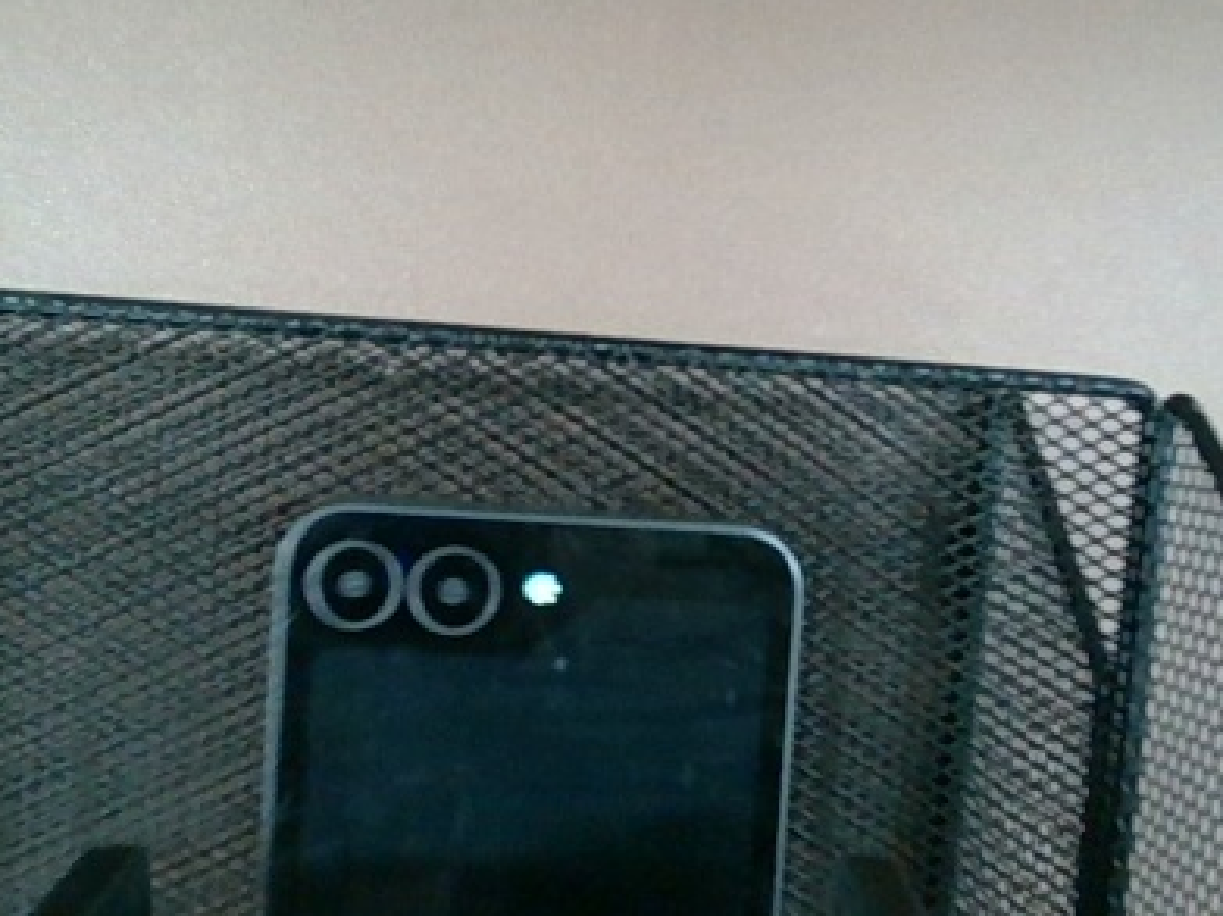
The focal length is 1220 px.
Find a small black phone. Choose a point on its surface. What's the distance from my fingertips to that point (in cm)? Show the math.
Where the fingertips would meet: pixel (503, 889), depth ≈ 16.4 cm
Small black phone: pixel (523, 811), depth ≈ 16.6 cm
Forward = object depth − fingertip depth = 16.6 − 16.4 = 0.2 cm
Right of the fingertips ≈ 0.3 cm
Down from the fingertips ≈ -1.0 cm
Total distance = √(forward² + right² + down²) = √(0.2² + 0.3² + (-1.0)²) = 1.1 cm
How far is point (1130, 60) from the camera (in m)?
0.254
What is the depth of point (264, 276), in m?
0.239
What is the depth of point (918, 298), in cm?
25.2
